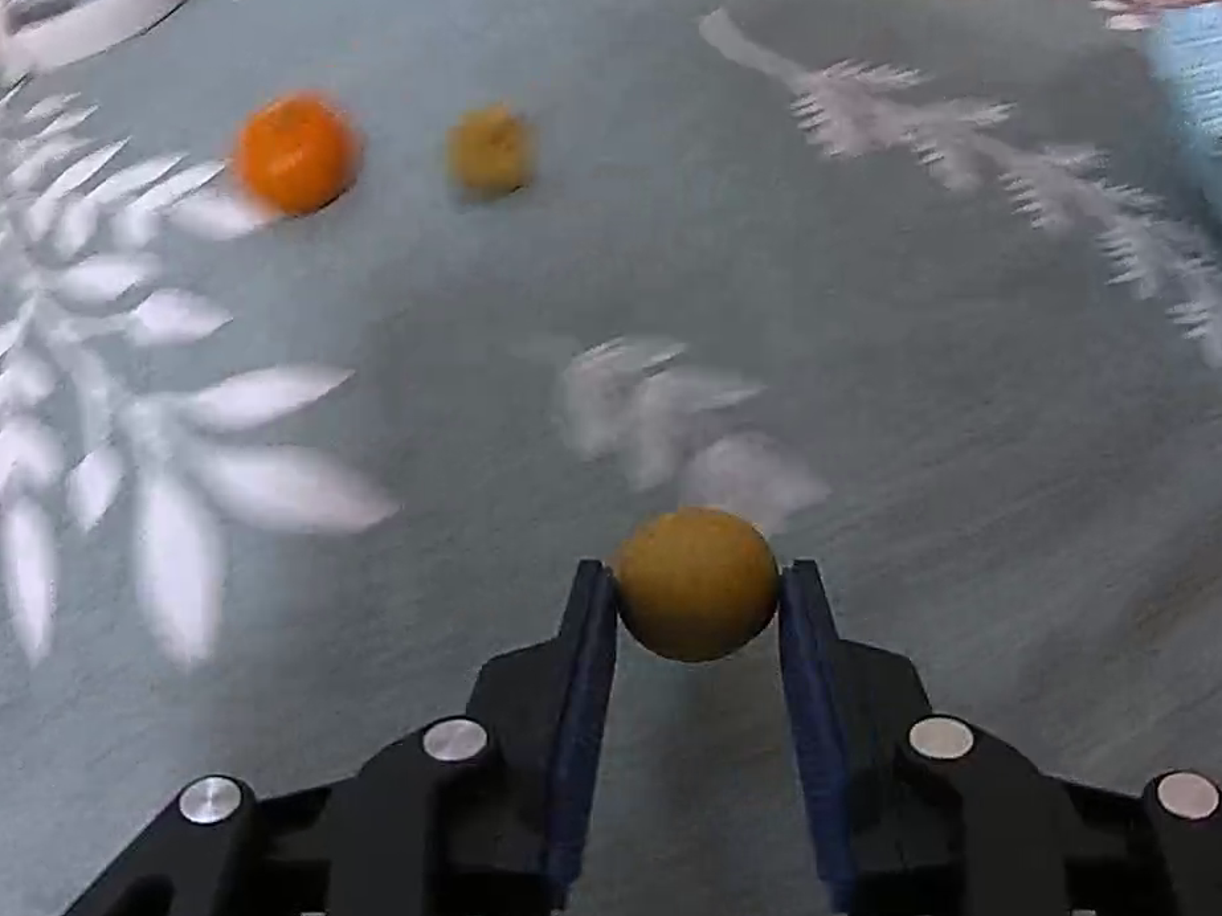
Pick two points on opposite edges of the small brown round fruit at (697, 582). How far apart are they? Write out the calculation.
Physical span: about 2.3 cm
Edge pixels: (677, 510), (720, 659)
Span in pixels = sqrt((720 - 677)^2 + (659 - 510)^2) = 155 px
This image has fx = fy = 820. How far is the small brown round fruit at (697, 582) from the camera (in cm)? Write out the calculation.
Distance = focal length * physical span / span in pixels = 820 * 2.3 / 155 = 12.2 cm
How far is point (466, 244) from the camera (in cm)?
22.3
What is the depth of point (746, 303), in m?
0.212
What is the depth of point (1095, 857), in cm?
6.1
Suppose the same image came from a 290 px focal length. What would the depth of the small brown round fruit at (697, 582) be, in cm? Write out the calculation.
Distance = focal length * physical span / span in pixels = 290 * 2.3 / 155 = 4.3 cm
